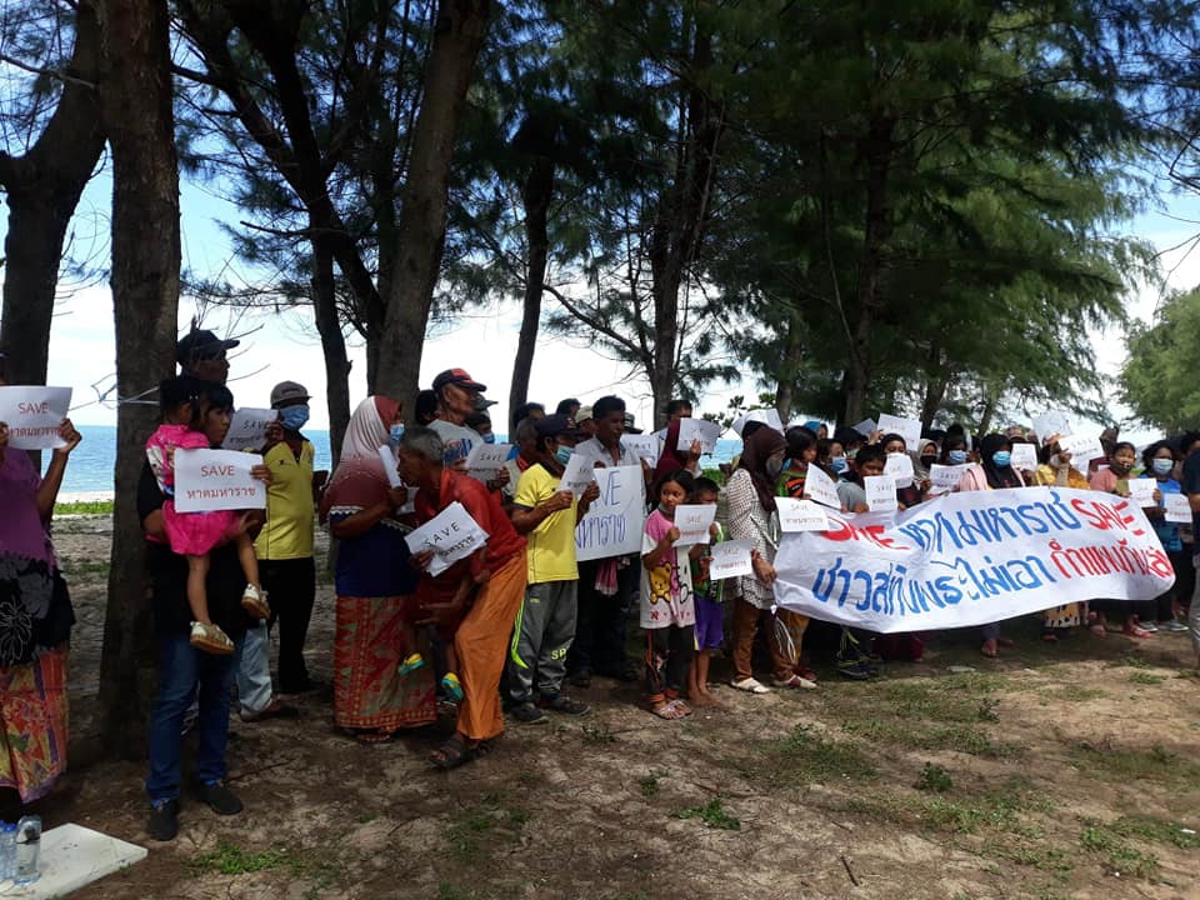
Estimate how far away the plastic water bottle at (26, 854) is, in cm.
315.4
